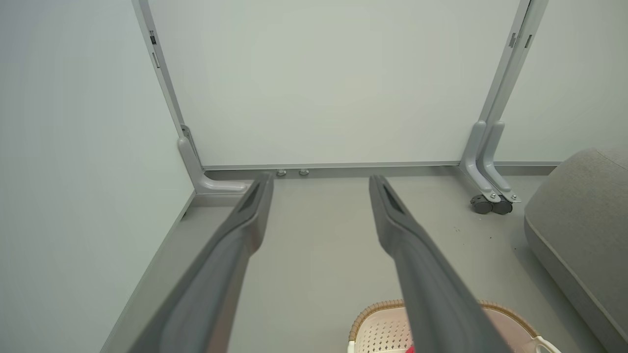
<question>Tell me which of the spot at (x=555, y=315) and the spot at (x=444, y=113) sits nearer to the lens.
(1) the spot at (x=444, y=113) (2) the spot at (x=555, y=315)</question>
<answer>2</answer>
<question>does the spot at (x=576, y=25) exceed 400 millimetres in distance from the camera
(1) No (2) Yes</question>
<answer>2</answer>
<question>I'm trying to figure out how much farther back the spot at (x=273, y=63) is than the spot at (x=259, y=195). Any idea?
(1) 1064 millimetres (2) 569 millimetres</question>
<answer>2</answer>
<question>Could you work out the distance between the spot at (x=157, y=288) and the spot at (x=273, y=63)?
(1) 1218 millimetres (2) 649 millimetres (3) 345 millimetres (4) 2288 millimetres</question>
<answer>2</answer>
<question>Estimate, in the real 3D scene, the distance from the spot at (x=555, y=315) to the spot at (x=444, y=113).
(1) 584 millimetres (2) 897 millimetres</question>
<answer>1</answer>
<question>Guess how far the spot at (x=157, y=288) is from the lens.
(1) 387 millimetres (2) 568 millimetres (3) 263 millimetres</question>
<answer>2</answer>
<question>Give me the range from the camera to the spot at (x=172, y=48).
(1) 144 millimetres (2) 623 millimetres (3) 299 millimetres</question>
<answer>2</answer>
